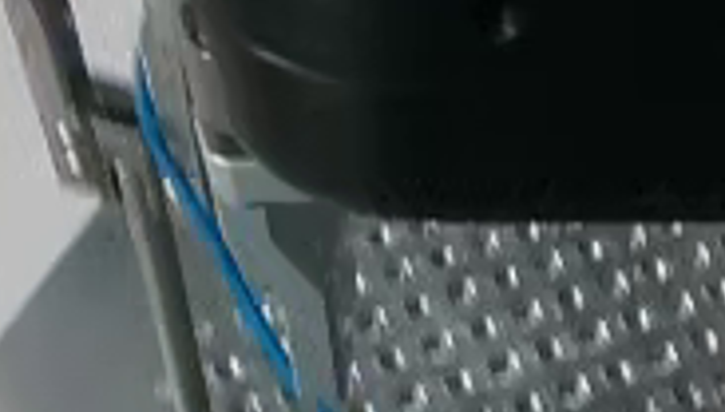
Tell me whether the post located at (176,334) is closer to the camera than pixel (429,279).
yes

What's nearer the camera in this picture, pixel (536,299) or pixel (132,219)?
Pixel (132,219) is nearer the lens.

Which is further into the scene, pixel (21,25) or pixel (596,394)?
My answer is pixel (596,394).

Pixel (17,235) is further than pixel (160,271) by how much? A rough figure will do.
13 cm, approximately.

